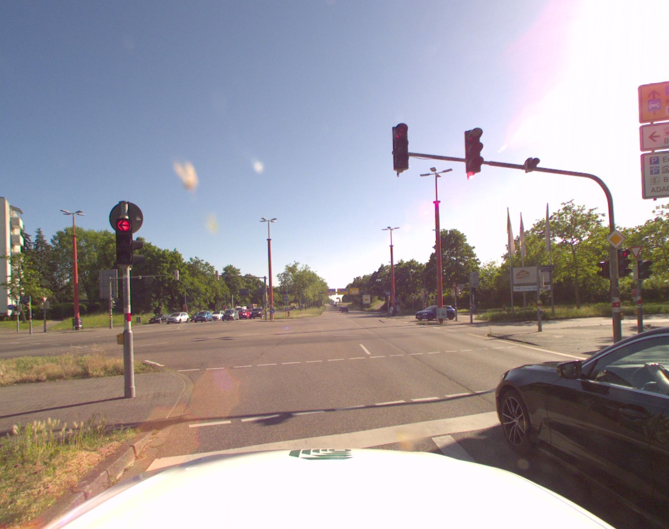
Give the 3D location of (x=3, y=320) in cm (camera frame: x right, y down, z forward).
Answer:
(-4624, 767, 5005)

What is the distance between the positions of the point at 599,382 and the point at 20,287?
60116 millimetres

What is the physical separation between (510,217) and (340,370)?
1259 inches

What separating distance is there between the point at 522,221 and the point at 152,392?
3870cm

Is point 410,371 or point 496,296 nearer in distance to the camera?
point 410,371

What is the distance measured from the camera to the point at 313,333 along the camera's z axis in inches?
854

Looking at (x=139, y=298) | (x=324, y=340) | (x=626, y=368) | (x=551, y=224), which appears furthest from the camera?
(x=139, y=298)

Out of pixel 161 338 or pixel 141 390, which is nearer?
pixel 141 390

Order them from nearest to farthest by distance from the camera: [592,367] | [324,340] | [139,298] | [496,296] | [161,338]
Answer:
[592,367] < [324,340] < [161,338] < [139,298] < [496,296]

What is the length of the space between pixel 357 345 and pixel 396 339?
9.77 feet

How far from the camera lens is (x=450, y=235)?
67.9 m

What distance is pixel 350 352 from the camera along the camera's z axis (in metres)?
12.4

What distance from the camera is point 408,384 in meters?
7.31

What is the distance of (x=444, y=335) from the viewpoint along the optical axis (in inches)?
729

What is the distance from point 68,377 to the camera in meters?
8.59

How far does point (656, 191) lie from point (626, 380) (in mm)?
9763

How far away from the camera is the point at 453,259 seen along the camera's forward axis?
65.8 m

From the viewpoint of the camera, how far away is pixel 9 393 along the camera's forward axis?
6982 millimetres

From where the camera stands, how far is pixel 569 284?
7438 centimetres

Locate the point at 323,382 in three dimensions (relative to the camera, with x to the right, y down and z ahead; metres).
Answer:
(-0.25, 2.46, 7.77)

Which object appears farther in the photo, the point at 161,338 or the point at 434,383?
the point at 161,338

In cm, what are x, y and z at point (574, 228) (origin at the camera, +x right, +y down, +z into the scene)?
(2182, -309, 3645)

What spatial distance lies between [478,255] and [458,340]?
180 feet
